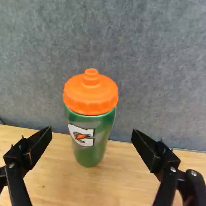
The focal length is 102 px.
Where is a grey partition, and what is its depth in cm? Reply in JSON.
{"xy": [156, 64], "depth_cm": 16.7}
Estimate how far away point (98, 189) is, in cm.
21.2
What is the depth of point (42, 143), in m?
0.148
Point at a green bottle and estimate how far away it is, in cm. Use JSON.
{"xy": [96, 148], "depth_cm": 17.1}
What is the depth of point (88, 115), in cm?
11.4
